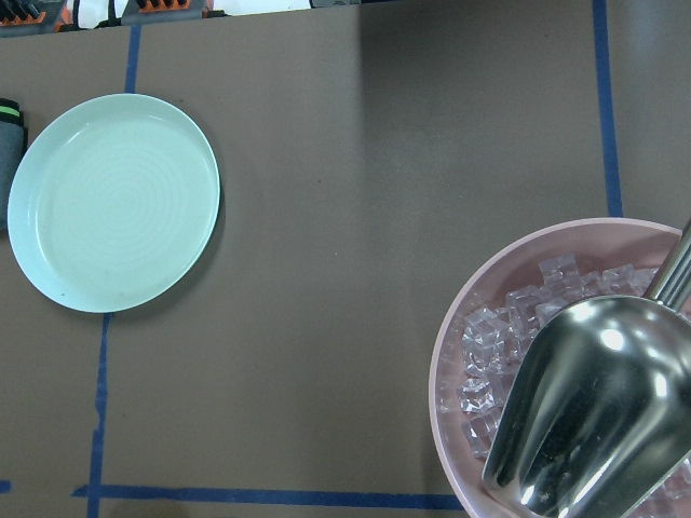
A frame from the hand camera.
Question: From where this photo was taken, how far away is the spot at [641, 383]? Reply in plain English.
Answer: From where the picture was taken, the spot at [641, 383] is about 10.1 inches away.

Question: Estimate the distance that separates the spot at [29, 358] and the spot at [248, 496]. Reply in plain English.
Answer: distance from the spot at [29, 358] to the spot at [248, 496] is roughly 8.6 inches

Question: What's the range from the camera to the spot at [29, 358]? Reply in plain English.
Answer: The spot at [29, 358] sits 16.3 inches from the camera.

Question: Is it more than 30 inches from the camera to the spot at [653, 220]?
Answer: No

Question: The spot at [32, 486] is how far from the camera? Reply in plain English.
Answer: The distance between the camera and the spot at [32, 486] comes out to 15.5 inches.

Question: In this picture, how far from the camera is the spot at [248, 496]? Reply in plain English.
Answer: Judging by eye, the spot at [248, 496] is 14.7 inches from the camera.

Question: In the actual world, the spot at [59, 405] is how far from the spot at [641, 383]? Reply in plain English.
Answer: The actual distance between the spot at [59, 405] and the spot at [641, 383] is close to 16.4 inches.

